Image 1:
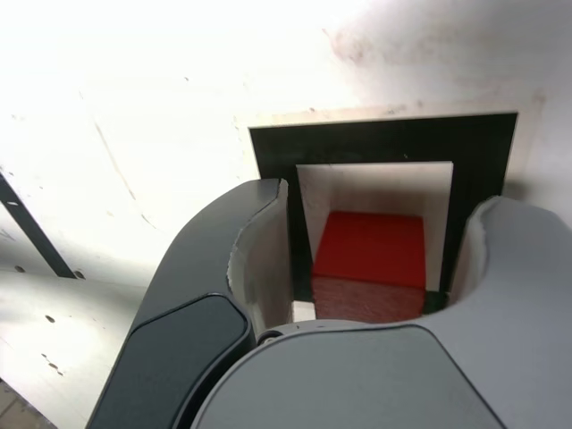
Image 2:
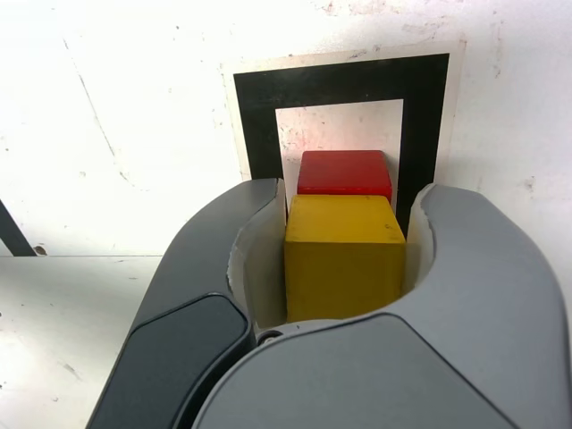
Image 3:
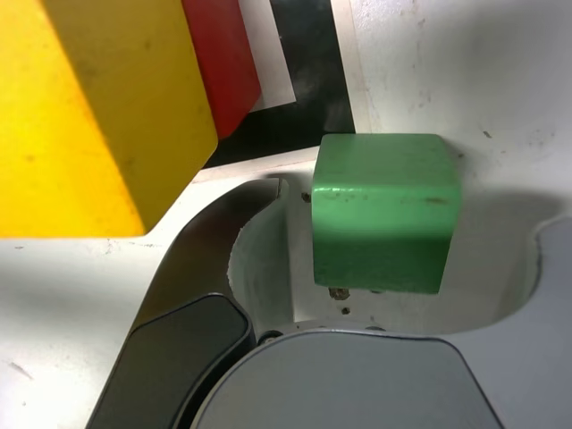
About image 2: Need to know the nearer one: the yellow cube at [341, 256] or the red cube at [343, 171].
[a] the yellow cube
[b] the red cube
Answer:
a
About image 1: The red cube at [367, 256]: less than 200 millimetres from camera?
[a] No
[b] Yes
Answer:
b
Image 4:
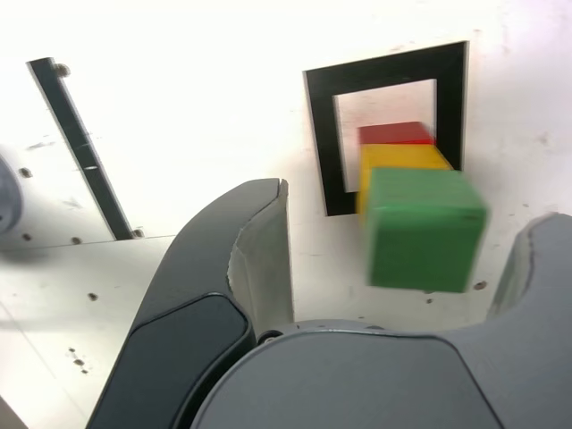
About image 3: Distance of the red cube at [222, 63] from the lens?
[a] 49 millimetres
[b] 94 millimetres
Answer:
b
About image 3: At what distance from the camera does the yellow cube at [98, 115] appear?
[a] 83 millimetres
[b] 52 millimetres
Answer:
b
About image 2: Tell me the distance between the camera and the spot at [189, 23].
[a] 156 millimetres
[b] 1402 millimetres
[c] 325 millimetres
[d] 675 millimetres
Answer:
a
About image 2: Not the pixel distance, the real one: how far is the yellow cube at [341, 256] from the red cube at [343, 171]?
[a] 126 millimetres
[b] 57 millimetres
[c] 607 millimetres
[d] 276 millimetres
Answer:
b
